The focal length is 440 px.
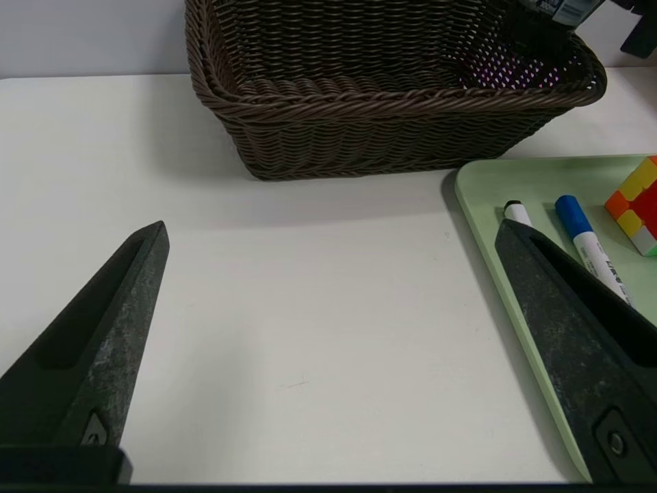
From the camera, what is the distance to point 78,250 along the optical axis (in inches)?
12.11

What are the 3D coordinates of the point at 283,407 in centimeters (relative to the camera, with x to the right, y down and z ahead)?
(-2.7, 9.6, 26.2)

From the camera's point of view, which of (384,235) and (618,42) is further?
(618,42)

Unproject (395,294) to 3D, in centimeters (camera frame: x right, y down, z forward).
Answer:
(4.7, 3.4, 31.6)

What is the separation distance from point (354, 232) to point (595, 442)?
265 millimetres

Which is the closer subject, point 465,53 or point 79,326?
point 79,326

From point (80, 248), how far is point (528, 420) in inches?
12.64

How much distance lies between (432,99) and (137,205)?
0.760ft

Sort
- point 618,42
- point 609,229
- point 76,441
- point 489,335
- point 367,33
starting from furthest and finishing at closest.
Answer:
point 618,42 → point 367,33 → point 609,229 → point 489,335 → point 76,441

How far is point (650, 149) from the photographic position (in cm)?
45.1

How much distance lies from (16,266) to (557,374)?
0.334 m

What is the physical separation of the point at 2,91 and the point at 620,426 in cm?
52.1

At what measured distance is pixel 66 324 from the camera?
78mm

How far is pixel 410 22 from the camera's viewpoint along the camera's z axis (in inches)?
17.05

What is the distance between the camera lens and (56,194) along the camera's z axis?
335mm

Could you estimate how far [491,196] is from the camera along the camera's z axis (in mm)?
380

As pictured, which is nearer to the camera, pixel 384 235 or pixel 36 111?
pixel 384 235

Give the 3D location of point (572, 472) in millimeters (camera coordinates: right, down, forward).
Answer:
(138, 128, 261)

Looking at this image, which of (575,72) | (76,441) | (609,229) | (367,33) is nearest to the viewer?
(76,441)

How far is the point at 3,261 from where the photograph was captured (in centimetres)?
29.5

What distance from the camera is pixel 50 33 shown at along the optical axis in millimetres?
389

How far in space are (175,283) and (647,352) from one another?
0.274 metres

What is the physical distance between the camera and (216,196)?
13.85 inches
